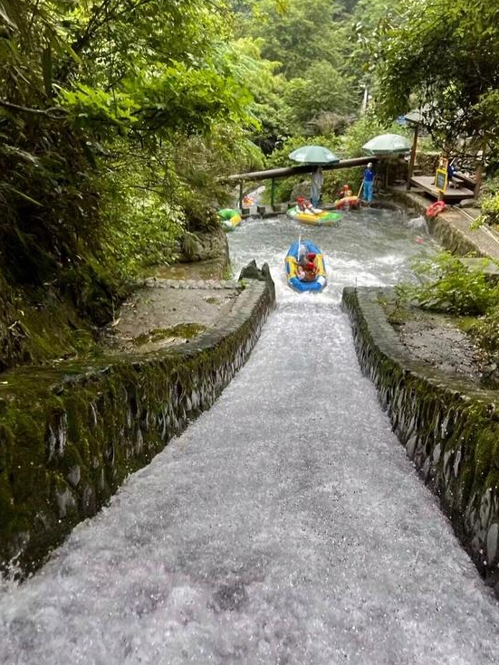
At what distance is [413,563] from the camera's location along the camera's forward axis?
9.03 feet

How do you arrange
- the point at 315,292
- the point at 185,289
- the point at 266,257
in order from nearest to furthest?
the point at 185,289 < the point at 315,292 < the point at 266,257

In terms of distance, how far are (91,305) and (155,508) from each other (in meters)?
3.81

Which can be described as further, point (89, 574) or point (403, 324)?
point (403, 324)

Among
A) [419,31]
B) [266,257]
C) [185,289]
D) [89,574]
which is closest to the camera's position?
[89,574]

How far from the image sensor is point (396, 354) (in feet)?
18.7

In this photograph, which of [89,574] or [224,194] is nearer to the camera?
[89,574]

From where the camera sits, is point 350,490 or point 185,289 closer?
point 350,490

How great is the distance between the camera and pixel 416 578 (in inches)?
104

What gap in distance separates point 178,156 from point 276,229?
13.2 meters

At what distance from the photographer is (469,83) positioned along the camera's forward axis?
590 centimetres

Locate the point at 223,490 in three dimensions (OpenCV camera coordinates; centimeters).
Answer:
(-19, 113, 349)

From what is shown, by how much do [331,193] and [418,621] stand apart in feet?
83.4

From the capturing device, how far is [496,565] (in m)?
2.49

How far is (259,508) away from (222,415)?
1985 mm

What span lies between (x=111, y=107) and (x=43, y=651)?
380 cm

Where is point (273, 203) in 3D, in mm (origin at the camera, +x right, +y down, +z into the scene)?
(1186, -6197, 24177)

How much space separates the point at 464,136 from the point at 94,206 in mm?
4689

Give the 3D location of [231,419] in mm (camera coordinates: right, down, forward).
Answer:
(-185, 901, 5070)

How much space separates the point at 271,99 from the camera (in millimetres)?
27363

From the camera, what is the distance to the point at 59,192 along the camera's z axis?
15.9ft

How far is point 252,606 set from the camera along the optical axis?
2.41 m

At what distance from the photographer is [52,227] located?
5.09m
